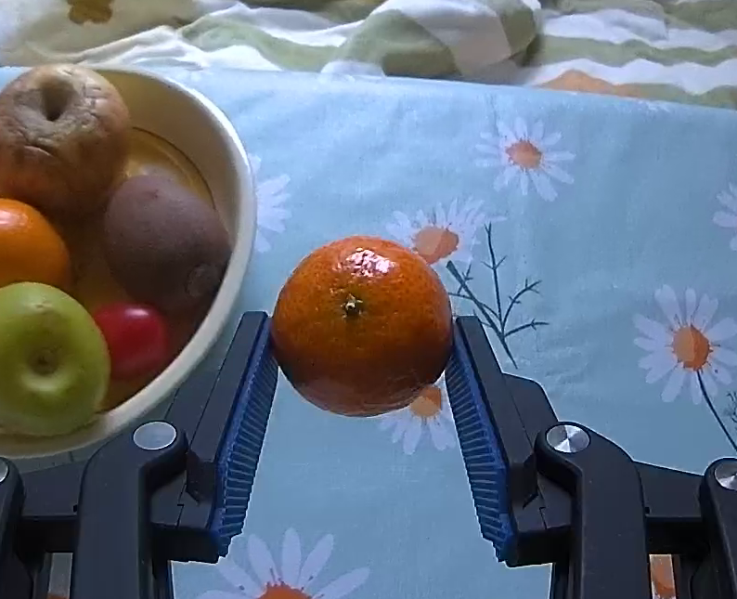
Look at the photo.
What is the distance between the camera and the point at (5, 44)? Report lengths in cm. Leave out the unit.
53.4
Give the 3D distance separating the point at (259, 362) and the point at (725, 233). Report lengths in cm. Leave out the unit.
27.3
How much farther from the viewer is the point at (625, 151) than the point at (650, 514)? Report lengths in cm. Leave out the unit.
22.1
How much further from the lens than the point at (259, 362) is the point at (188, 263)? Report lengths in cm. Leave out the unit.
10.3
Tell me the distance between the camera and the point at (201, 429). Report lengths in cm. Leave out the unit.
8.6
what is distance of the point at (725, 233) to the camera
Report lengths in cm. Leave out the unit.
26.9
